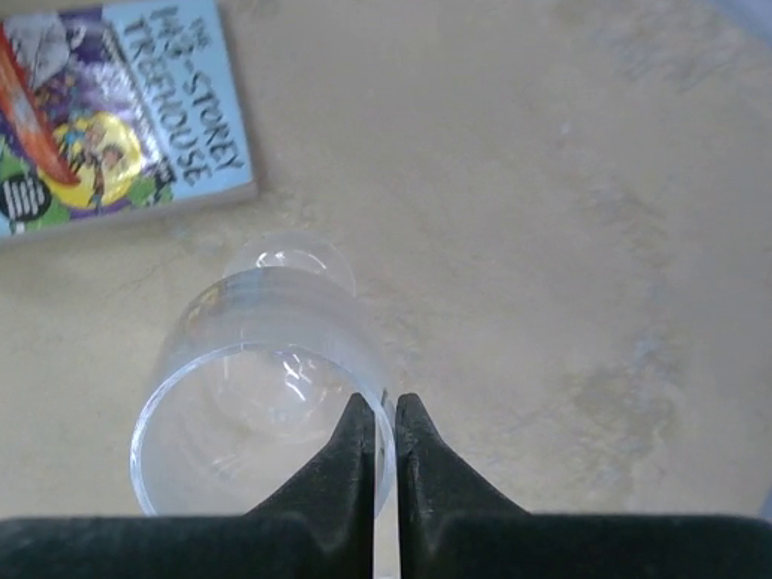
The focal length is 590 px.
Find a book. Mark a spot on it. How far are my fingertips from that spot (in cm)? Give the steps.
Where the fingertips would meet: pixel (385, 396), depth ≈ 15.0 cm
Book: pixel (48, 123), depth ≈ 35.4 cm
Forward = object depth − fingertip depth = 35.4 − 15.0 = 20.4 cm
Right of the fingertips ≈ -20.7 cm
Down from the fingertips ≈ -14.4 cm
Total distance = √(forward² + right² + down²) = √(20.4² + (-20.7)² + (-14.4)²) = 32.4 cm
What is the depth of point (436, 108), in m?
0.412
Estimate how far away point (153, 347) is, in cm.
38.6
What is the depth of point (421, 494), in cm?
8.3
